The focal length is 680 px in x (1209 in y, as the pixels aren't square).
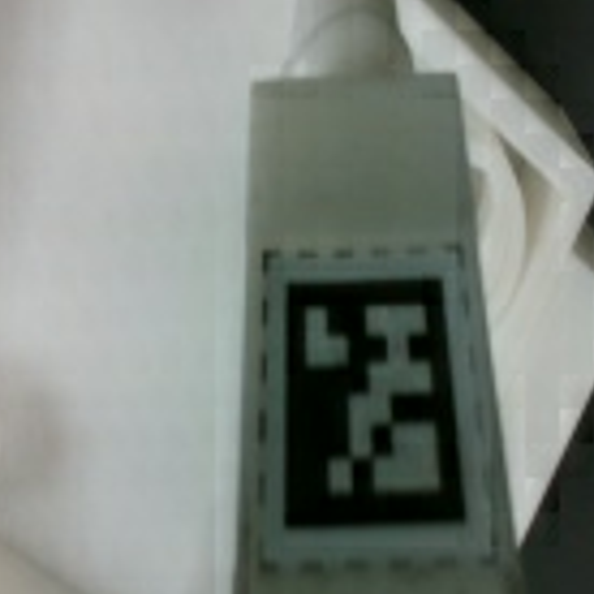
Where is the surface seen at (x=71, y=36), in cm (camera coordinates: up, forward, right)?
(4.0, 18.8, -6.1)

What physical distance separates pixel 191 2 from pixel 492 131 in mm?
82

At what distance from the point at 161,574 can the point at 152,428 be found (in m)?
0.034

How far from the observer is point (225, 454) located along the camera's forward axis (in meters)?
0.223

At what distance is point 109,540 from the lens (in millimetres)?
232

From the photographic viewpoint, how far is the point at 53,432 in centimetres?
22.1

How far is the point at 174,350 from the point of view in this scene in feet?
0.697

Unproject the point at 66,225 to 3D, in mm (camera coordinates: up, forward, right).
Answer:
(12, 203, -67)

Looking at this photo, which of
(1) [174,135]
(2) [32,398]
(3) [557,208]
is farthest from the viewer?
(2) [32,398]

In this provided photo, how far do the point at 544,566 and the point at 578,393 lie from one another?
6.4cm

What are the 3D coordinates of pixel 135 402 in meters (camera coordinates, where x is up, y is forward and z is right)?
(-0.019, 0.218, -0.051)

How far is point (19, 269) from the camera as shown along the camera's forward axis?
0.206 m

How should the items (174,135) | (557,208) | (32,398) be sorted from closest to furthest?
(557,208)
(174,135)
(32,398)

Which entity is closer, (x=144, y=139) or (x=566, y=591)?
(x=144, y=139)

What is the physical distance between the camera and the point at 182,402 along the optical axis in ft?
0.713

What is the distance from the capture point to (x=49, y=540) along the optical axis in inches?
9.16

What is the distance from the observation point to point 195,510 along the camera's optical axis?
229 mm

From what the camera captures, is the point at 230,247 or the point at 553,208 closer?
the point at 553,208

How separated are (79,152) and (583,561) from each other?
7.20 inches

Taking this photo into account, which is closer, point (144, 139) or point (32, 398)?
point (144, 139)

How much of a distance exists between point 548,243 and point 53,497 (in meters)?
0.162

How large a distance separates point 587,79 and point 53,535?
18.7 cm

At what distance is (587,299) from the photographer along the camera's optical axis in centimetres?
17.7
